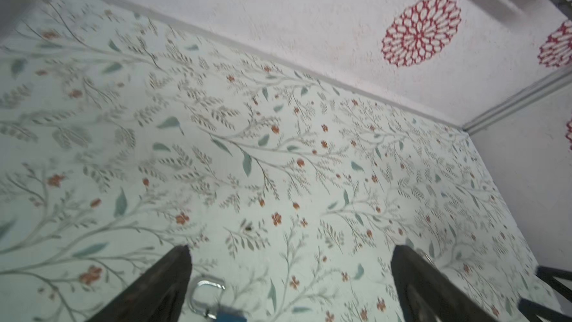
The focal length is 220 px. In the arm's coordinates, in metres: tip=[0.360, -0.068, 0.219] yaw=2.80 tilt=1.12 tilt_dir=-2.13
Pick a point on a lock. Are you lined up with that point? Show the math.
Lock: pixel (214, 313)
Spot straight below the gripper: (215, 283)
Error right in the picture: about 0.004 m
Error up in the picture: about -0.026 m
Picture right, in the arm's axes = (cos(yaw), sin(yaw)) = (cos(2.80), sin(2.80)) = (-0.942, 0.335)
Picture up, in the arm's axes = (-sin(yaw), cos(yaw)) = (-0.335, -0.942)
Move = error right * picture right + error up * picture up = 0.004 * (-0.942, 0.335) + (-0.026) * (-0.335, -0.942) = (0.005, 0.026) m
Goal = tip + move = (0.360, -0.068) + (0.005, 0.026) = (0.365, -0.042) m
Distance to move = sqrt(0.005^2 + 0.026^2) = 0.026 m
Lined up (within 0.02 m)? 0.026 >= 0.02, so no
